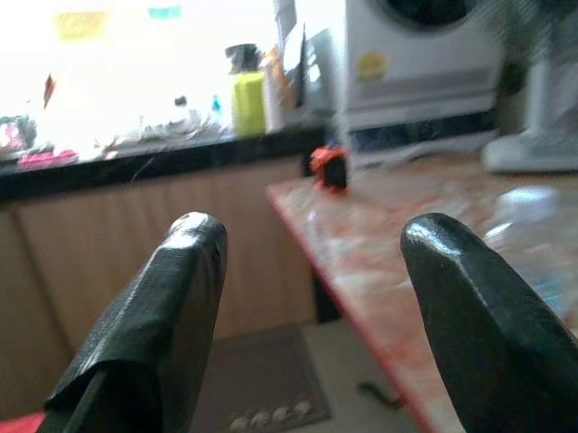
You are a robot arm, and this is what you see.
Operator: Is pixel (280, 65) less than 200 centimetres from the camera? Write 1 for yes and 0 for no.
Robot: 1
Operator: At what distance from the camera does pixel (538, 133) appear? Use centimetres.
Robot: Estimated at 88 centimetres.
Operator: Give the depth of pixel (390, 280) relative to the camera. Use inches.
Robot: Close to 17 inches.
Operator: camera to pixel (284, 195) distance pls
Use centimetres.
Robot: Approximately 87 centimetres.
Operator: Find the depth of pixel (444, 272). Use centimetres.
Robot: Roughly 8 centimetres from the viewpoint.
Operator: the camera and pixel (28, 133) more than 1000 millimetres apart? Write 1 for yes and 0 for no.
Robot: 1
